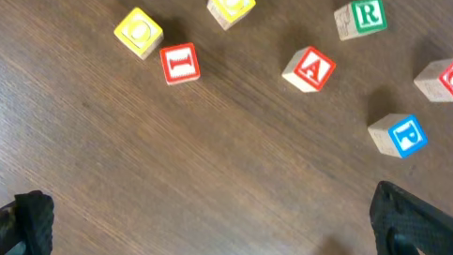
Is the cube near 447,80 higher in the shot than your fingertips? yes
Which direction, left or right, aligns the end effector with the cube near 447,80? right
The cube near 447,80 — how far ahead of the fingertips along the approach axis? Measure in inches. approx. 7.5 in
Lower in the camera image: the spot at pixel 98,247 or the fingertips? the spot at pixel 98,247
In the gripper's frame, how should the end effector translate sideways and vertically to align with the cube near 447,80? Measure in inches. right: 9.0 in; down: 1.4 in
